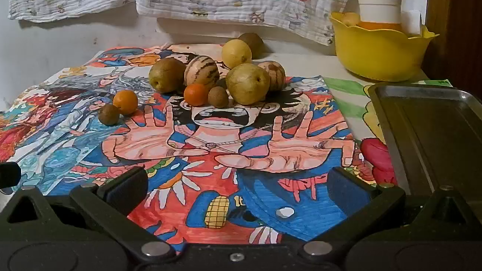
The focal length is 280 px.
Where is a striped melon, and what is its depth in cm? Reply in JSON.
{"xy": [202, 68], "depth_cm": 38.5}
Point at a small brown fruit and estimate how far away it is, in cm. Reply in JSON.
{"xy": [218, 97], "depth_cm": 35.6}
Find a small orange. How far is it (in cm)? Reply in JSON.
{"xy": [126, 100], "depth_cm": 33.4}
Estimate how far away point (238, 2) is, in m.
0.553
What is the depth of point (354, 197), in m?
0.095
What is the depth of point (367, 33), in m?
0.386
